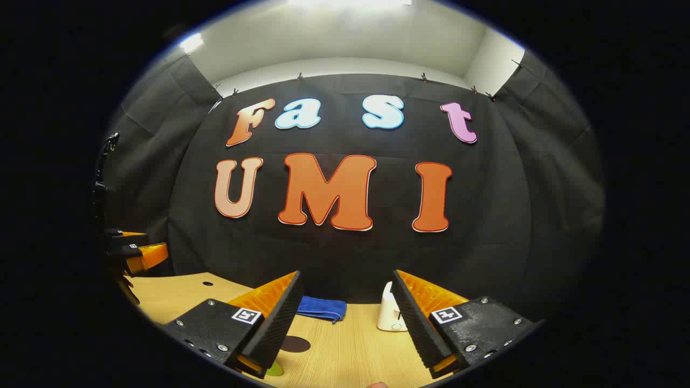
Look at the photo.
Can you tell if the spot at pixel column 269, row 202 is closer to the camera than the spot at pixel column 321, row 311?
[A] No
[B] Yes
[A] No
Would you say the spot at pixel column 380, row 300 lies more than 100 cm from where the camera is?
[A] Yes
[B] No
[B] No
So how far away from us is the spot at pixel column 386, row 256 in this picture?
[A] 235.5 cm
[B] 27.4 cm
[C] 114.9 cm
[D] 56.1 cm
[D] 56.1 cm
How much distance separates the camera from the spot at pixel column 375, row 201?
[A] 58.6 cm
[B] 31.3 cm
[A] 58.6 cm
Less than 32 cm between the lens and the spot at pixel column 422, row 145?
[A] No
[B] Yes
[A] No
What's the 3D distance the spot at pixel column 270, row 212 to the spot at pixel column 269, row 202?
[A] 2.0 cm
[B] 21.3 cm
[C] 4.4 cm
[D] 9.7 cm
[C] 4.4 cm
